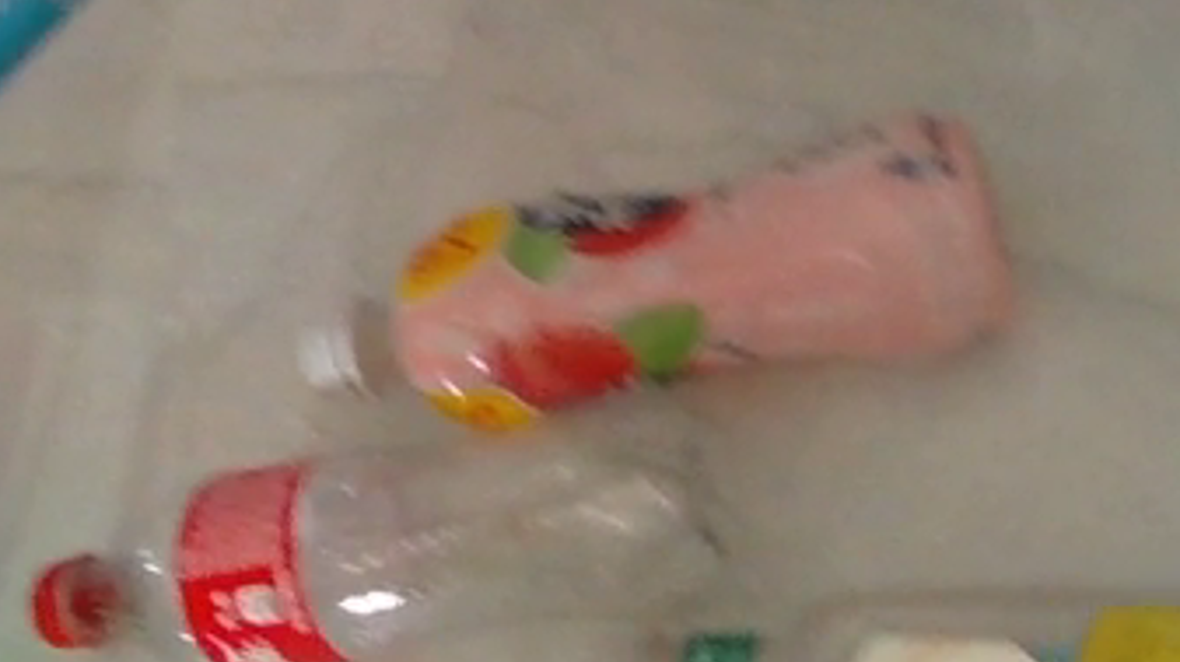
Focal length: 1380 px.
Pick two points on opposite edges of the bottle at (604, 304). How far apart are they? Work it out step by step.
True size ≈ 20.5 cm
Edge pixels: (306, 371), (993, 217)
Size in the image = √((993 − 306)² + (371 − 217)²) = 704 px
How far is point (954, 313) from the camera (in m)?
0.353
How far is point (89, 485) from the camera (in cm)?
52.2
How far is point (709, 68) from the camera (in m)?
0.468
